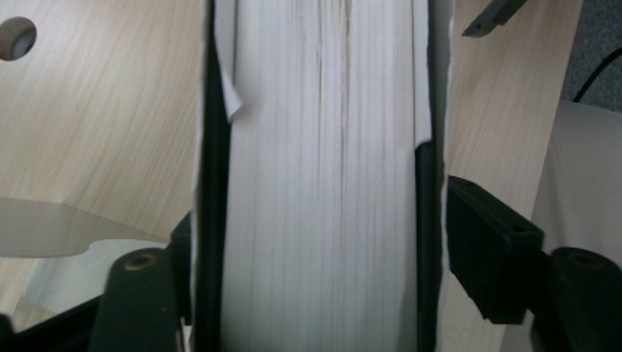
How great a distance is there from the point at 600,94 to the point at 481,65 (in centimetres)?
89.2

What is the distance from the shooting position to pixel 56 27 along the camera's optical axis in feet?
1.062

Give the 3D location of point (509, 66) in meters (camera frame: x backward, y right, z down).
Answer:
(-0.275, 0.173, -0.095)

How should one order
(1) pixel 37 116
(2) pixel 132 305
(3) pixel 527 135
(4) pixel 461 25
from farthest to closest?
1. (1) pixel 37 116
2. (4) pixel 461 25
3. (3) pixel 527 135
4. (2) pixel 132 305

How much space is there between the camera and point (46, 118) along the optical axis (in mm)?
305

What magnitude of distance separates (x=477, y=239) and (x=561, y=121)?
38.5 centimetres

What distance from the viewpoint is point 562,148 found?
339 mm

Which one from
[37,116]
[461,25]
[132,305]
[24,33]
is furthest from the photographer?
[24,33]

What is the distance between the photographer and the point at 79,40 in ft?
1.044

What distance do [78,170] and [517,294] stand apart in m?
0.343

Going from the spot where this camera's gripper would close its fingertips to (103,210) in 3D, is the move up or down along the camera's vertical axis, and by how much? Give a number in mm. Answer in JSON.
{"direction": "down", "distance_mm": 23}

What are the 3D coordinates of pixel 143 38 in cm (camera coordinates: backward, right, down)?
(-31.2, -16.6, -13.6)

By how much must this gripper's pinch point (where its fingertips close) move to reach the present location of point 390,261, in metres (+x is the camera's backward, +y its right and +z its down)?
(0.047, 0.007, 0.011)

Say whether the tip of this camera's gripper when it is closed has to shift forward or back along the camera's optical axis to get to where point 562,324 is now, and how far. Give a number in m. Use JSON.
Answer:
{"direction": "back", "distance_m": 0.059}

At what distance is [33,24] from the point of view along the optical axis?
1.076 feet

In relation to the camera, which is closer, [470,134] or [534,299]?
[534,299]

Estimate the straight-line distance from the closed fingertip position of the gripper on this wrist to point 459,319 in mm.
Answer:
193

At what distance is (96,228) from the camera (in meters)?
0.277

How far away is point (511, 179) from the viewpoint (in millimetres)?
256

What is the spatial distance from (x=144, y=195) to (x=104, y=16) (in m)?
0.194

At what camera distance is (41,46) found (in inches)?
12.64

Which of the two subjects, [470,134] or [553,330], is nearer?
[553,330]

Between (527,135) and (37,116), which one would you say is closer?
(527,135)

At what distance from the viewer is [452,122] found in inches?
10.59

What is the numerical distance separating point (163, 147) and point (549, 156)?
1.284ft

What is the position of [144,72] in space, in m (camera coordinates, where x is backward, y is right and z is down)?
(-0.305, -0.161, -0.100)
